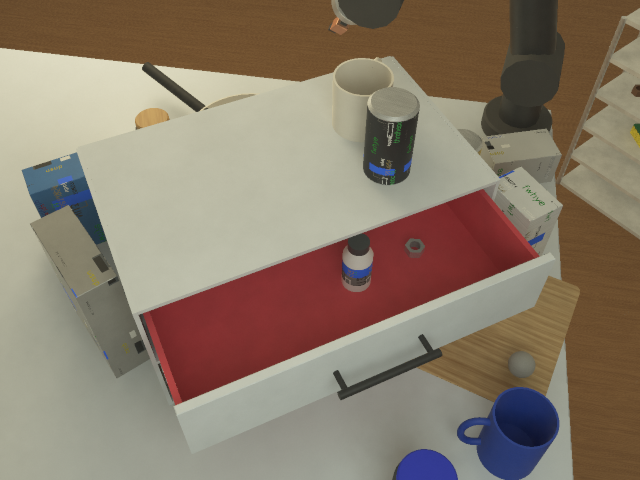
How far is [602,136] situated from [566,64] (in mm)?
852

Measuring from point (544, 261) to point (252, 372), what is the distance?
0.40 m

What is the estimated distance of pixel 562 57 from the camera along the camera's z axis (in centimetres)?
122.5

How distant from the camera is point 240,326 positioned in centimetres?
91.7

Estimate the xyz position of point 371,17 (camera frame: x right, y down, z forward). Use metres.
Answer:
(0.081, -0.352, 1.061)

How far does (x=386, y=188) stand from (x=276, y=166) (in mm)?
158

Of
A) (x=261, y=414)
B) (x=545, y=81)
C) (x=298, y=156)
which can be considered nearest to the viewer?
(x=261, y=414)

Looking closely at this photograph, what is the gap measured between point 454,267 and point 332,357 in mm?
287

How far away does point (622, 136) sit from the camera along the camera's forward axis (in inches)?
89.57

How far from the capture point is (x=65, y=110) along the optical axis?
139.7cm

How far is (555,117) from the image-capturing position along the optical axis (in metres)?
2.77

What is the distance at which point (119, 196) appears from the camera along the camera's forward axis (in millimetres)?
907

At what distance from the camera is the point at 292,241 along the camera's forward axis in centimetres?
85.9

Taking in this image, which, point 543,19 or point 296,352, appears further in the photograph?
point 543,19

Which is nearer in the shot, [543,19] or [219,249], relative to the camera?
[219,249]

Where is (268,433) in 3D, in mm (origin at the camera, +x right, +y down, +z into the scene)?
(-74, 277, 960)

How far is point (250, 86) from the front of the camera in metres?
1.45
